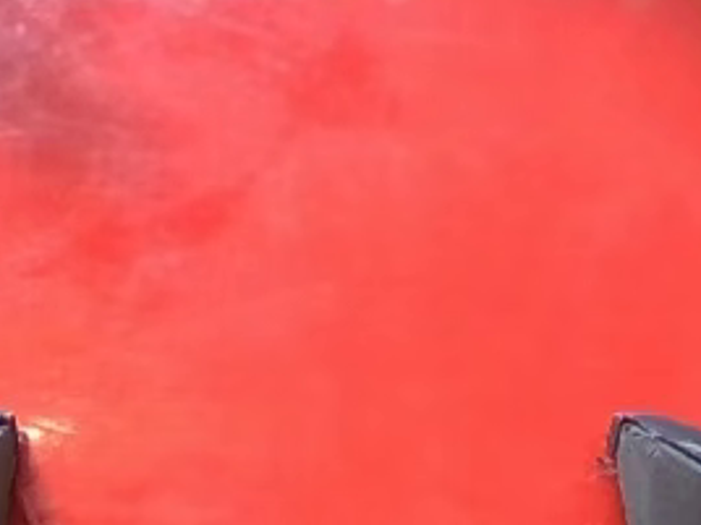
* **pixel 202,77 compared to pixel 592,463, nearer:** pixel 592,463
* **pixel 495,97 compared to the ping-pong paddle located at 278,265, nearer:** ping-pong paddle located at 278,265
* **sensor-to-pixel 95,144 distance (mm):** 143
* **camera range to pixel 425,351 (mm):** 133
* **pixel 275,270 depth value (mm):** 136
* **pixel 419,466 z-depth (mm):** 125
